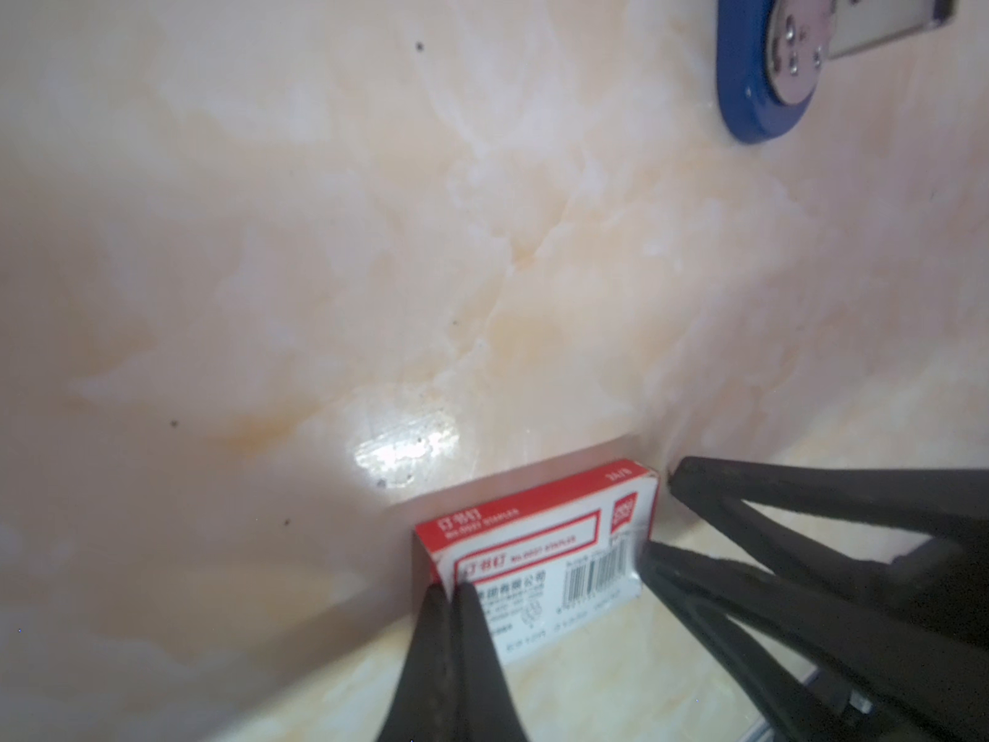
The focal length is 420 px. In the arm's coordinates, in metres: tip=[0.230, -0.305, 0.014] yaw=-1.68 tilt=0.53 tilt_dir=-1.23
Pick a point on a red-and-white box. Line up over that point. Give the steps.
Red-and-white box: at (544, 547)
Spot straight below the gripper: (429, 584)
Gap right in the image ≈ 0.026 m
Gap up in the image ≈ 0.008 m
Image right, in the arm's axes = (cos(yaw), sin(yaw)) = (cos(-1.68), sin(-1.68)) = (-0.109, -0.994)
Image up, in the arm's axes = (-sin(yaw), cos(yaw)) = (0.994, -0.109)
Move = gap right × image right + gap up × image up = 0.026 × (-0.109, -0.994) + 0.008 × (0.994, -0.109) = (0.005, -0.027) m
Target = tip + move = (0.230, -0.305) + (0.005, -0.027) = (0.235, -0.332) m
Distance to move = √(0.005² + (-0.027)²) = 0.027 m
Lined up before moving (within 0.02 m)? 0.027 ≥ 0.02, so no
